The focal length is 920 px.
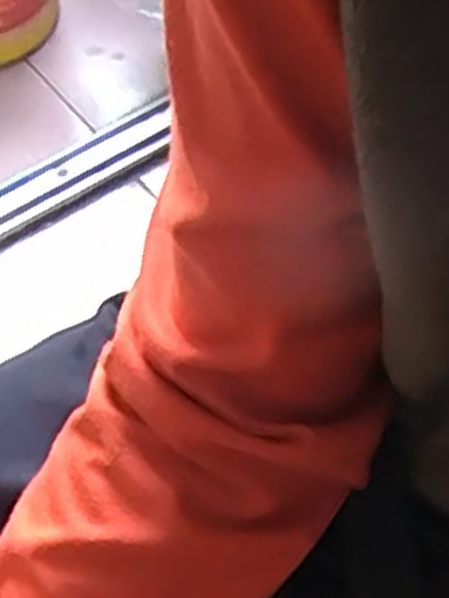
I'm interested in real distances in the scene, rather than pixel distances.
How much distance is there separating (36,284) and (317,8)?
0.80 metres

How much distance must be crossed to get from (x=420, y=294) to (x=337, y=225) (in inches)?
1.21

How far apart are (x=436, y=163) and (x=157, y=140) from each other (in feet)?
2.89

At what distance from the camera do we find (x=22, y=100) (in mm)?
1132

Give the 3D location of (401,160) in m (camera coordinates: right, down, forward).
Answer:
(0.042, -0.033, 0.222)

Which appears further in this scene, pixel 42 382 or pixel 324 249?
pixel 42 382

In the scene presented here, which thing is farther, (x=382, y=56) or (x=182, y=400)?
(x=182, y=400)

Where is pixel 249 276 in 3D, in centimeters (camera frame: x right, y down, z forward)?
(0.8, -0.7, 28.9)

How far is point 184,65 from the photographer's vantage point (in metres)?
0.28

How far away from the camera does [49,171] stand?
103.3 centimetres

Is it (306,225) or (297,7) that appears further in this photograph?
(306,225)

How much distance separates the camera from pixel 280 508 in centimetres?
35.2

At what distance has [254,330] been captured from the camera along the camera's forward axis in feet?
0.98

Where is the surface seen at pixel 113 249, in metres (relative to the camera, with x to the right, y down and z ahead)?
(-0.127, -0.057, 1.043)

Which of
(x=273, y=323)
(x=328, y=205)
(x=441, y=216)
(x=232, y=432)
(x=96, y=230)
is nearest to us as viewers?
(x=441, y=216)

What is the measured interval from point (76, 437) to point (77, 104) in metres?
0.82

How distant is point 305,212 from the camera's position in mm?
264

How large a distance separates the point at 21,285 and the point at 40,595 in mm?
670

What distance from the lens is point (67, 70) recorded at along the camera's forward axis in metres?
1.15

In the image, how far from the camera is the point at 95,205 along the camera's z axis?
1.03 metres

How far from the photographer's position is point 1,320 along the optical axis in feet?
3.20

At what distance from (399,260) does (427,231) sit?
1.3cm

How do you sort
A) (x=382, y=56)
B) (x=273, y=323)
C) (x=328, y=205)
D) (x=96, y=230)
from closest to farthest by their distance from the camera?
1. (x=382, y=56)
2. (x=328, y=205)
3. (x=273, y=323)
4. (x=96, y=230)
